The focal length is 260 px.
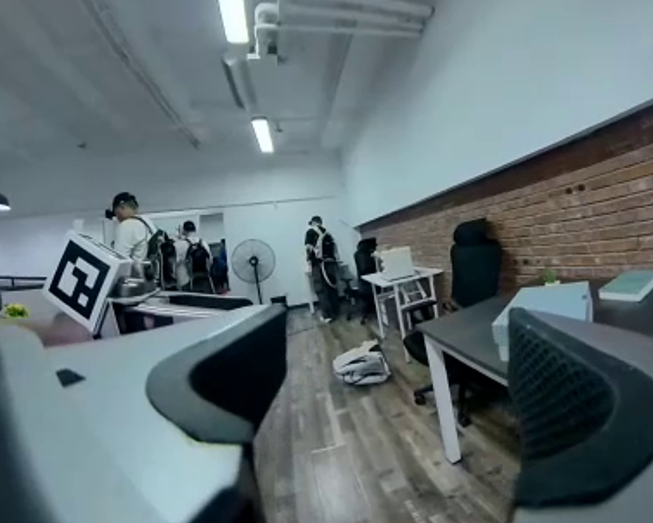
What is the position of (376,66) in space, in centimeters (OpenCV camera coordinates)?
(49.9, -226.0, 246.0)

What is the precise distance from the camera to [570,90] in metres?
0.608

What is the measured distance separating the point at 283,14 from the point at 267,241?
4.224 meters

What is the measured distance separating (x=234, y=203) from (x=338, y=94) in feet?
10.199

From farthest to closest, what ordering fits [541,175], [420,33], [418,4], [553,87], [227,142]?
[227,142] > [420,33] > [418,4] > [541,175] > [553,87]

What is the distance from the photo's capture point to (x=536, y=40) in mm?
648

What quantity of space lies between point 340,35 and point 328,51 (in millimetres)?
323

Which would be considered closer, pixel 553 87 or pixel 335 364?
pixel 553 87

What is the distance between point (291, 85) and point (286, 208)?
263.9 centimetres

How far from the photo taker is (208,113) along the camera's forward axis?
12.691ft

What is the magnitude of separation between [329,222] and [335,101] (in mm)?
2548

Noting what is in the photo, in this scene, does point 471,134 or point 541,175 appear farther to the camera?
point 471,134

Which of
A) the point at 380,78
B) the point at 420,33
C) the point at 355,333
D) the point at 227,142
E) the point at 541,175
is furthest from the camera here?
the point at 227,142

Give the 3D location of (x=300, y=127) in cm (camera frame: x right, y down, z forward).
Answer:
(-52.8, -224.3, 413.1)

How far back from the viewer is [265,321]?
110mm

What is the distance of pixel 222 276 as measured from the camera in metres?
5.248

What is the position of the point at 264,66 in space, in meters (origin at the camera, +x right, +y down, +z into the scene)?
(-0.828, -2.120, 2.468)

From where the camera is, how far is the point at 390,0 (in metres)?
1.243

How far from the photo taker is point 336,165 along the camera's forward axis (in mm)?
5317

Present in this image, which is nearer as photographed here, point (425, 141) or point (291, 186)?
point (425, 141)

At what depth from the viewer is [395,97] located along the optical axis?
88.93 inches

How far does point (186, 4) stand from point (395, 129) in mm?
2518

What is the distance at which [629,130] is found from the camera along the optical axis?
497mm
